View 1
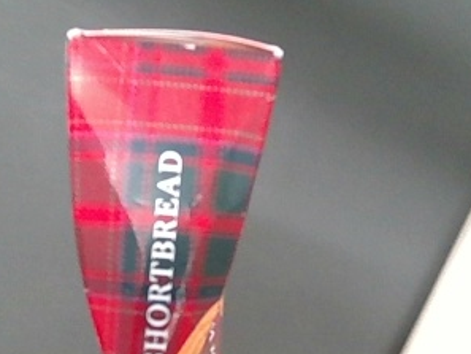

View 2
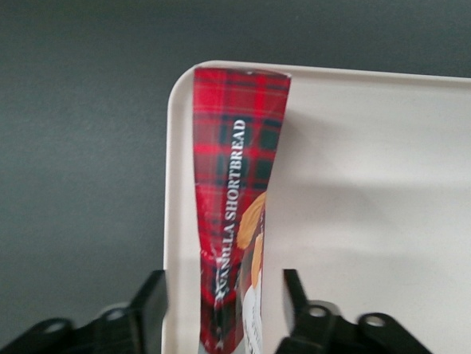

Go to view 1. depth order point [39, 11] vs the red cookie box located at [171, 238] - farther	point [39, 11]
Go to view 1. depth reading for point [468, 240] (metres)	0.594
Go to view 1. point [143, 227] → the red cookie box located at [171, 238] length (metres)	0.006
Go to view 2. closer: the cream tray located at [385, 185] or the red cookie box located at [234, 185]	red cookie box
